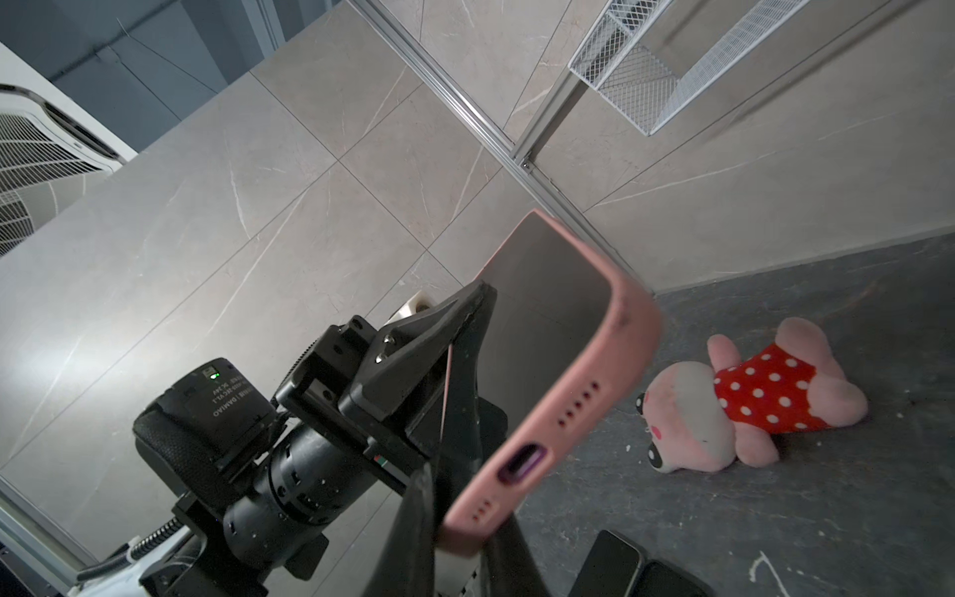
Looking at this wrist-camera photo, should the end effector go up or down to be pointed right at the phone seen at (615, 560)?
down

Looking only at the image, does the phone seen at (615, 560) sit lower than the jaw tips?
yes

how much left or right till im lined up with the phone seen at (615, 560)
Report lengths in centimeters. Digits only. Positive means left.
-17.8

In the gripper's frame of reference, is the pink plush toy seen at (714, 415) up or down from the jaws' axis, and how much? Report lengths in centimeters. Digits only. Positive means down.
17.0

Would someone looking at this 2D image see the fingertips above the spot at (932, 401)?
no

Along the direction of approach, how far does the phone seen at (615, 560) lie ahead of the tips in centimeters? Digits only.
15.9

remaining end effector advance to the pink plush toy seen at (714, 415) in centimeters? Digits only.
20.2

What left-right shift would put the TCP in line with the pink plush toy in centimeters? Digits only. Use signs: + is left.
-26.5

